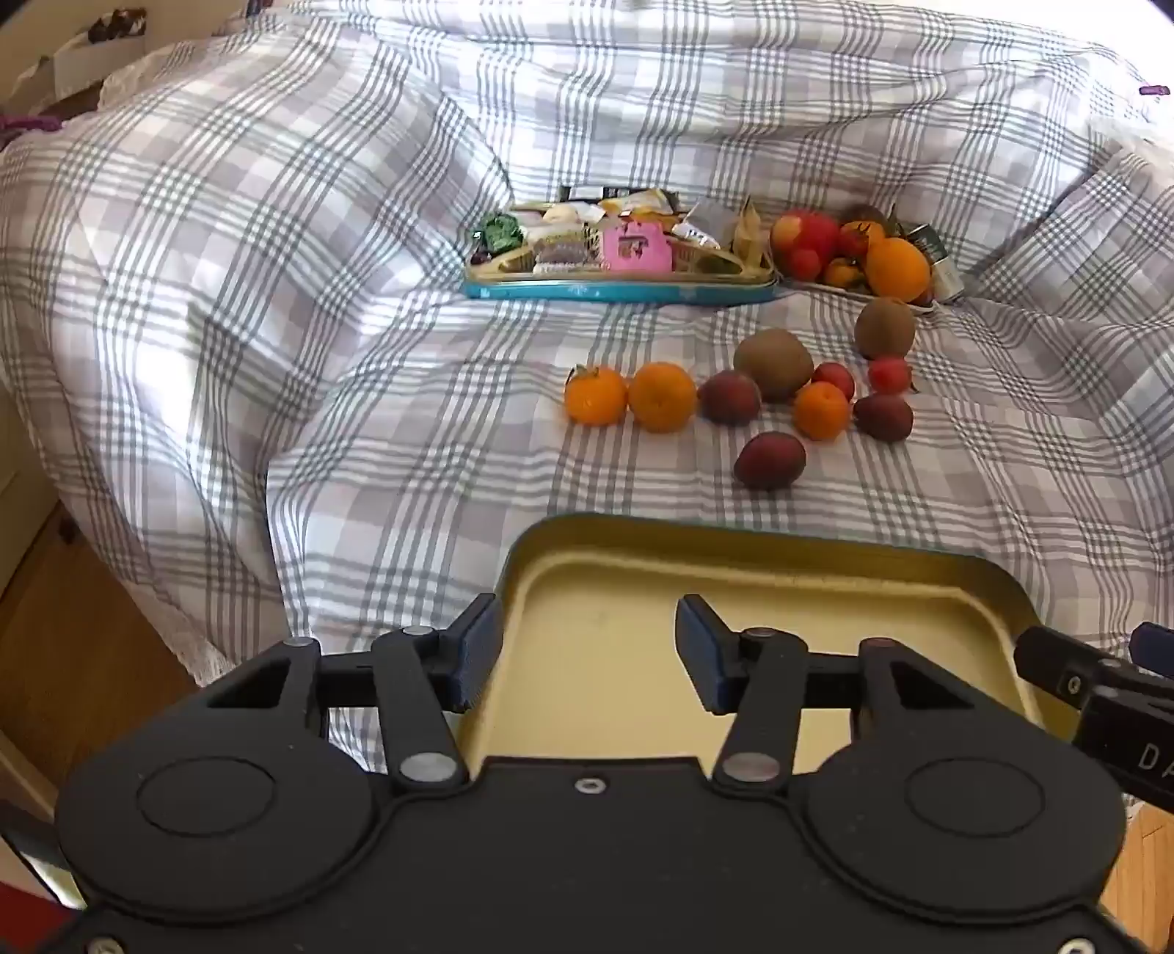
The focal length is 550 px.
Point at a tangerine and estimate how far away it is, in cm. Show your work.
Location: (662, 392)
Endpoints: (662, 362), (662, 432)
Span in pixels = 432 − 362 = 70 px
Physical span ≈ 4.6 cm
Depth = focal length × physical span ÷ span in pixels = 550 × 4.6 ÷ 70 = 36.1 cm
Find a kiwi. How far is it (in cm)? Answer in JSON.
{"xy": [886, 326], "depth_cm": 39.9}
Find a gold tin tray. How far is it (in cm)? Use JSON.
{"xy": [588, 677], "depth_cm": 25.4}
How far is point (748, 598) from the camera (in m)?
0.29
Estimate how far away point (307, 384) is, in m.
0.42
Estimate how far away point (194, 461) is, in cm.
30.0
